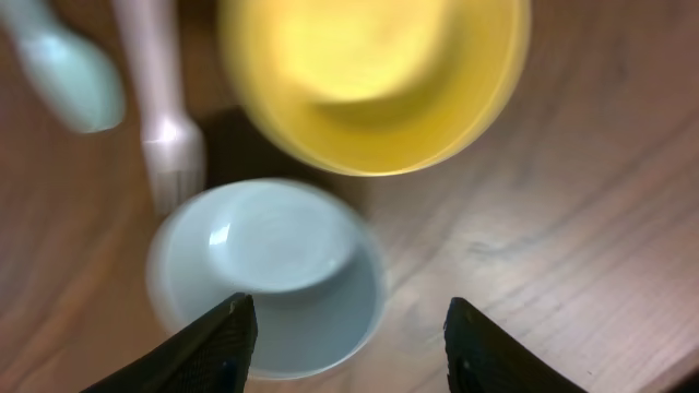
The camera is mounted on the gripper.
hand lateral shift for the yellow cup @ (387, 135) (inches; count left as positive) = -0.9
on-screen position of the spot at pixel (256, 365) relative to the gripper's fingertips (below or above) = below
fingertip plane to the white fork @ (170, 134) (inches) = 5.1
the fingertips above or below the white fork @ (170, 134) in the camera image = below
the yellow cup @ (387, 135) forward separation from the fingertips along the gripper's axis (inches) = 4.7
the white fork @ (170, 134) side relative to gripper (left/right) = left
